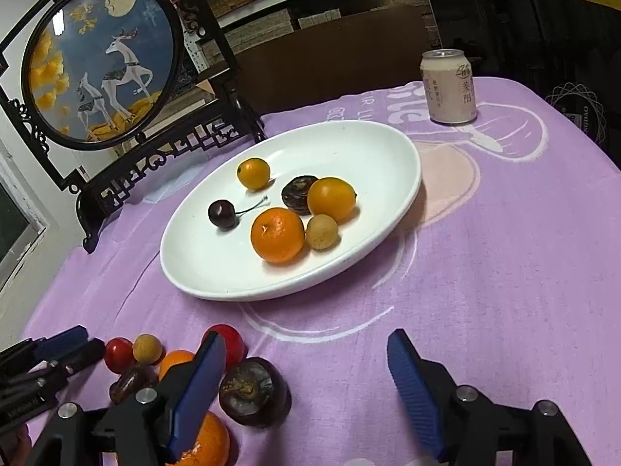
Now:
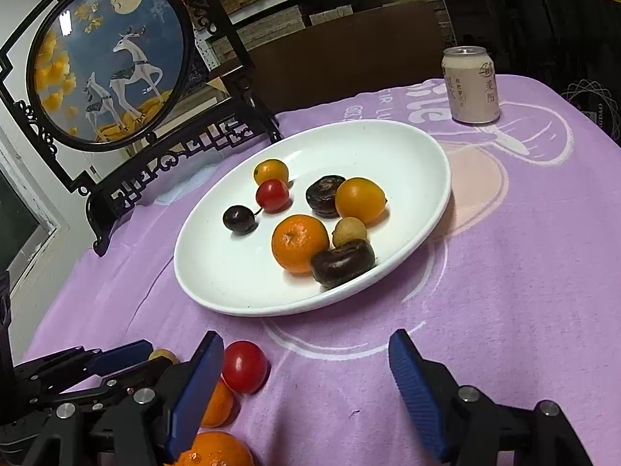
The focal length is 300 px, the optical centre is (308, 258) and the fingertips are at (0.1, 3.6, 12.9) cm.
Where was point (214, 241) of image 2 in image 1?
[198, 234]
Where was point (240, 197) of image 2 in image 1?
[223, 193]
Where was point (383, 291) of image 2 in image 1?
[355, 278]
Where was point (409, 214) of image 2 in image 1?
[380, 207]
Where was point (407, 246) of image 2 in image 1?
[374, 234]
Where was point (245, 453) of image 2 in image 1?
[222, 430]
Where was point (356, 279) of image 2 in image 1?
[328, 267]
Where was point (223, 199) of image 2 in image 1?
[208, 195]
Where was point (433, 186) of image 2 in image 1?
[404, 181]
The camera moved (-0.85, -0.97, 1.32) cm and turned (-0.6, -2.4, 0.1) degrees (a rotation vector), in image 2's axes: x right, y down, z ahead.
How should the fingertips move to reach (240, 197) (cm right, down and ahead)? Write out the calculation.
In image 1: (223, 193)
Lens distortion: small
With the camera's turn undone = (223, 193) rotated by (0.6, 2.4, -0.1) degrees = (236, 191)
Parallax in y = 191 - 197 = -6 px, too small to triangulate
Depth by eye ≈ 33.3 cm
Right of the camera ≈ -7.8 cm
Down from the camera ≈ -7.0 cm
Offset = (right, down, depth) - fingertips = (-7.8, -7.0, 33.3) - (0.1, 3.6, 12.9) = (-7.9, -10.6, 20.4) cm
Would closing now pinch that exact spot? no
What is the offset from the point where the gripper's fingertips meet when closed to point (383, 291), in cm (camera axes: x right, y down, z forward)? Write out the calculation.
In image 1: (355, 278)
Lens distortion: too large to triangulate
Depth by eye ≈ 19.2 cm
Right of the camera = (x - centre x) · depth / focal length = (383 - 308) · 19.2 / 300 = 4.8 cm
Down from the camera = (y - centre y) · depth / focal length = (291 - 258) · 19.2 / 300 = 2.1 cm
Offset = (right, down, depth) - fingertips = (4.8, 2.1, 19.2) - (0.1, 3.6, 12.9) = (4.7, -1.5, 6.3) cm
Would closing now pinch that exact spot? no
